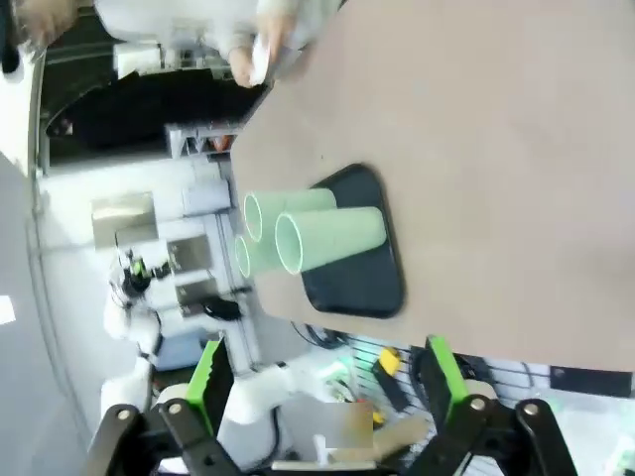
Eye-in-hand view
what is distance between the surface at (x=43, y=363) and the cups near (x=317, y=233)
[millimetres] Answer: 3719
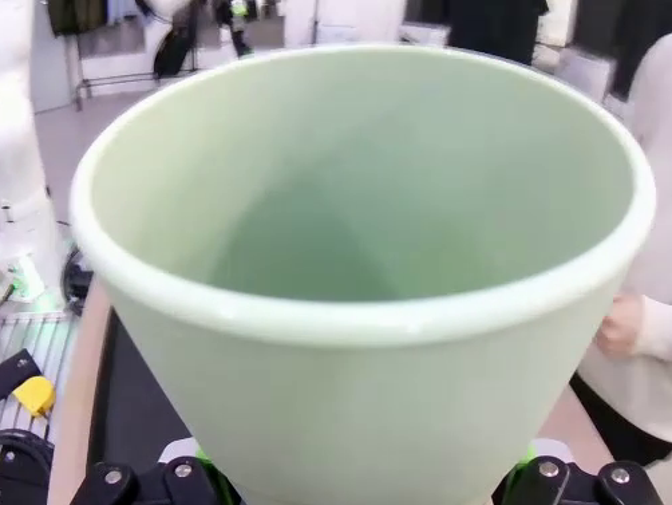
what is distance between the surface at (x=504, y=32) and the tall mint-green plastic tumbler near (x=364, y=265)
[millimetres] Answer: 2080
